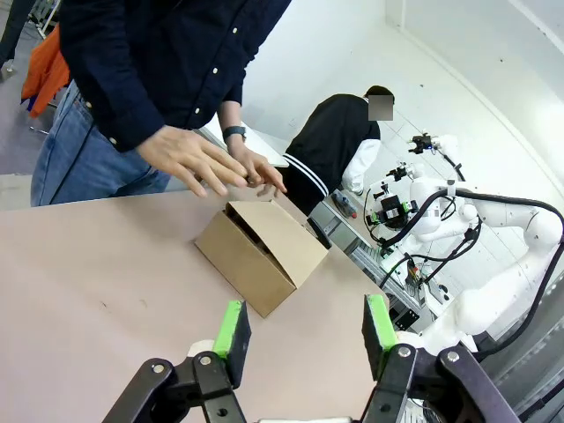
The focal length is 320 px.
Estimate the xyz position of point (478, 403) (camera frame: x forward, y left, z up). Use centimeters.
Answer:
(6.9, -5.7, -5.4)

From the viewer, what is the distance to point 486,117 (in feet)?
9.017

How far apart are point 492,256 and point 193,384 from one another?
3697 mm

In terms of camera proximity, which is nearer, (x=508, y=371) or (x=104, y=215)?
(x=104, y=215)

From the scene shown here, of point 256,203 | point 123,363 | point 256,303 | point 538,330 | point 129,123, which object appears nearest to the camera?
point 123,363

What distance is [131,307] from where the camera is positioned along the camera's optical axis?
351mm

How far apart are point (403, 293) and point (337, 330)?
1.360 meters

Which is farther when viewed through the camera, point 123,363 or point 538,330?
point 538,330

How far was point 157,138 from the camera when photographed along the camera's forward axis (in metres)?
0.435

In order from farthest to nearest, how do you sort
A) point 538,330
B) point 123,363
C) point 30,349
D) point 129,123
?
point 538,330 > point 129,123 > point 123,363 > point 30,349

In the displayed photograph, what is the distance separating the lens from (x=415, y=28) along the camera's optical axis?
101.53 inches

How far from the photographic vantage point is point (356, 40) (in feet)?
9.152

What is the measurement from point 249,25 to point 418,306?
6.030 feet

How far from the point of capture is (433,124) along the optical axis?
2.958 meters

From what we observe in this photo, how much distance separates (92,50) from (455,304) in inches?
41.27

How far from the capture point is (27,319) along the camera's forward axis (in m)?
0.234

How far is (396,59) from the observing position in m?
2.945

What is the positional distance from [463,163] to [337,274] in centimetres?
274.8

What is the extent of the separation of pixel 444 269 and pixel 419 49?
93.41 inches

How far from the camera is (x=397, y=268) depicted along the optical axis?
6.478 feet

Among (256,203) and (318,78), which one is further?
(318,78)

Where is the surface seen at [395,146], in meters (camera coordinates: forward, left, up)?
(3.119, -1.168, 0.722)

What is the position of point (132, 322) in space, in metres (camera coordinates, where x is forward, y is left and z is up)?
(0.335, 0.176, -0.124)
